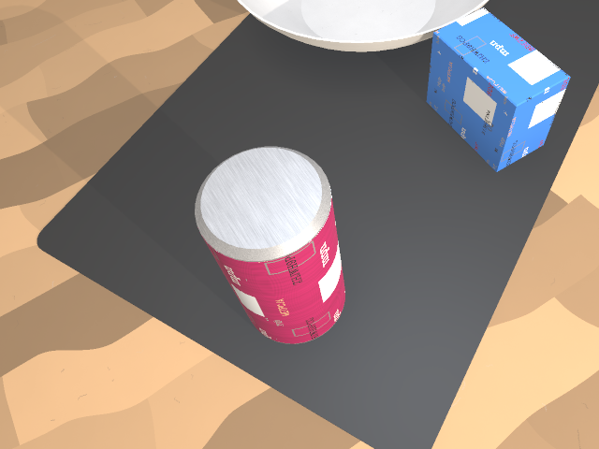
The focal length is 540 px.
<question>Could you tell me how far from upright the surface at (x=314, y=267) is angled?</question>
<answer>About 0°.</answer>
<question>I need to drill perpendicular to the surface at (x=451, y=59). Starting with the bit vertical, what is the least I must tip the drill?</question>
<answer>About 90°.</answer>
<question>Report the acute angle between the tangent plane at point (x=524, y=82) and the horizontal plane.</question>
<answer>About 0°.</answer>
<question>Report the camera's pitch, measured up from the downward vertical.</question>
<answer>About 32°.</answer>
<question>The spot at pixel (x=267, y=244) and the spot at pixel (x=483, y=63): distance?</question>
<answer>About 21.2 centimetres.</answer>
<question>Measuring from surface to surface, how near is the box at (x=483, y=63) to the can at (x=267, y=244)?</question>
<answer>About 14.2 centimetres.</answer>
